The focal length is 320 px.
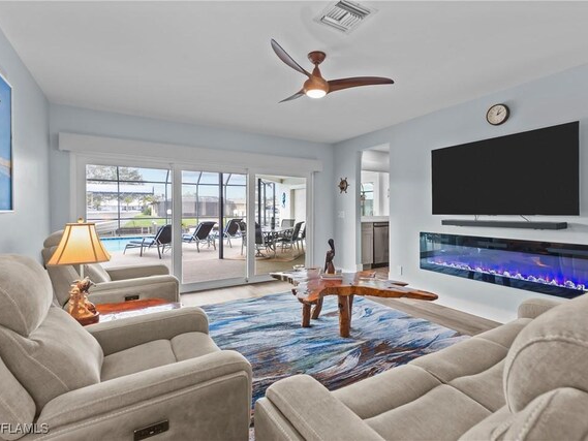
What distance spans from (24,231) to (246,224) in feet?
9.38

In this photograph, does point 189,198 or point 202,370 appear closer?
point 202,370

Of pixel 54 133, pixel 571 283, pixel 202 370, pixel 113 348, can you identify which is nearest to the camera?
pixel 202 370

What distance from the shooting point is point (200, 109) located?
13.2 feet

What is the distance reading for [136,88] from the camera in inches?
132

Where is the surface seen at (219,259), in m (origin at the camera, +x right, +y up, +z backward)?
(-1.17, -0.62, -5.16)

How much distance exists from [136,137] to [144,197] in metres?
0.80

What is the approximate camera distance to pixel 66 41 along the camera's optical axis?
2454mm

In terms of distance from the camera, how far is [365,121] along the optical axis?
4428 millimetres

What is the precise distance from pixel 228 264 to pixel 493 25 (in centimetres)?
441

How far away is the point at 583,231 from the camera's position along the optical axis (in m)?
2.72

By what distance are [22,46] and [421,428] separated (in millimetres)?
3503

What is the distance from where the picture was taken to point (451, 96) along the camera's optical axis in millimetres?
3443

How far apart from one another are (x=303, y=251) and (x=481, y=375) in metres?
5.22

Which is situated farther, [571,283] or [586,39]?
[571,283]

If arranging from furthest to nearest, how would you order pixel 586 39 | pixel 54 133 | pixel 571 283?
1. pixel 54 133
2. pixel 571 283
3. pixel 586 39

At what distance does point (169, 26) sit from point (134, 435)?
2.35 m

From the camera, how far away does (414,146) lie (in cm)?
428

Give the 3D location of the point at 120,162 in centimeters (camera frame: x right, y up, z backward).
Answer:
(-226, 76, -430)

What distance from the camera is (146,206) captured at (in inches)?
178

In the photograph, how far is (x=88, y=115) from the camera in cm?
405

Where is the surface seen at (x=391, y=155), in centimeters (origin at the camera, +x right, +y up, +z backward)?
(143, 96, -466)

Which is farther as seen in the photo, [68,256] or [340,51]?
[340,51]
